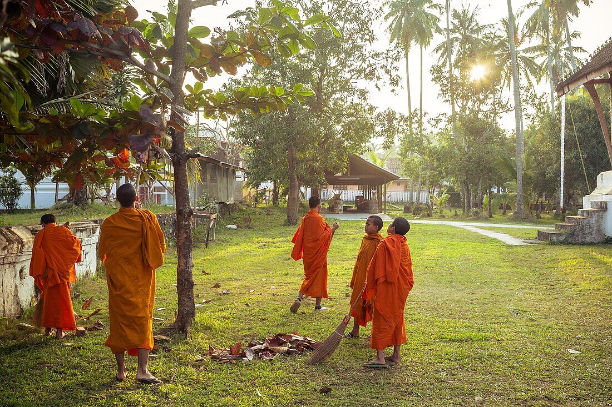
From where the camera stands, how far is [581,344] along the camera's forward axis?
18.1 feet

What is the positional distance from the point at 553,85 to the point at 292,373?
38.4m

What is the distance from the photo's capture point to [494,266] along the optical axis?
11172 millimetres

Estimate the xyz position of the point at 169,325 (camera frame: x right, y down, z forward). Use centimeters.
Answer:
(-189, 169, 625)

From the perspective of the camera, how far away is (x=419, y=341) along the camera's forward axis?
227 inches

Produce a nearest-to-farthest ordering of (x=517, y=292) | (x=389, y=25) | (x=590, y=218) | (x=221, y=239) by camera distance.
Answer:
(x=517, y=292), (x=590, y=218), (x=221, y=239), (x=389, y=25)

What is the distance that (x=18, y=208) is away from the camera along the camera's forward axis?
650 inches

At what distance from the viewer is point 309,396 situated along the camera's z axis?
4180 mm

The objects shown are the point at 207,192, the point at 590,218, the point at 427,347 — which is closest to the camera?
the point at 427,347

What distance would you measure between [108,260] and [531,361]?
466 cm

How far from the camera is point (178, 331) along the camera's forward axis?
5797 mm

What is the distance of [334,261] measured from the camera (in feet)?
41.5

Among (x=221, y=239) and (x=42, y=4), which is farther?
(x=221, y=239)

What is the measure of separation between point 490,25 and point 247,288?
112ft

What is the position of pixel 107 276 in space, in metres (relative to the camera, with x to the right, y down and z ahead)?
(-1.98, 0.73, 4.50)

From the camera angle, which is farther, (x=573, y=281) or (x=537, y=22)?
(x=537, y=22)

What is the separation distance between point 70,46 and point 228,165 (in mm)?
22230

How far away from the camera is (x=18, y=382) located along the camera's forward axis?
4379 mm

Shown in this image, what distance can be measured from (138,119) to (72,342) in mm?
3234

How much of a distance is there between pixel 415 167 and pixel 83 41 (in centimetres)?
3399

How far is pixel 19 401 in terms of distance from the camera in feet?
13.0

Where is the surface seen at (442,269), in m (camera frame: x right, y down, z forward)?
(3.36, 1.62, 11.12)

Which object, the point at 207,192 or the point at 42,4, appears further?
the point at 207,192
